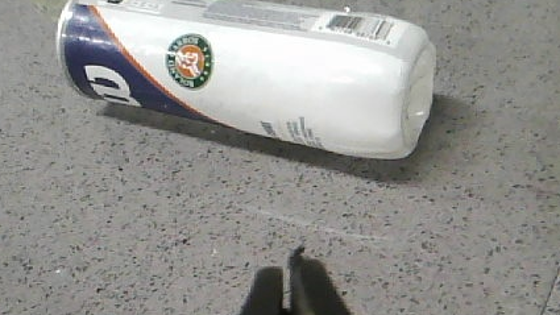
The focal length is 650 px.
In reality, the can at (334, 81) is 6.8 centimeters wide.
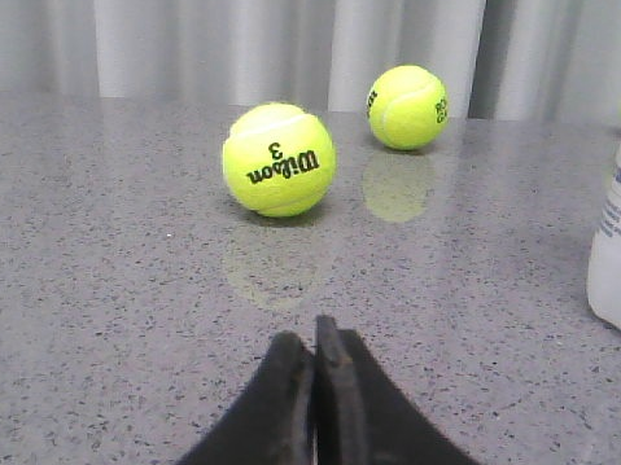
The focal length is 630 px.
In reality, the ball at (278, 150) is 6.6 centimeters wide.
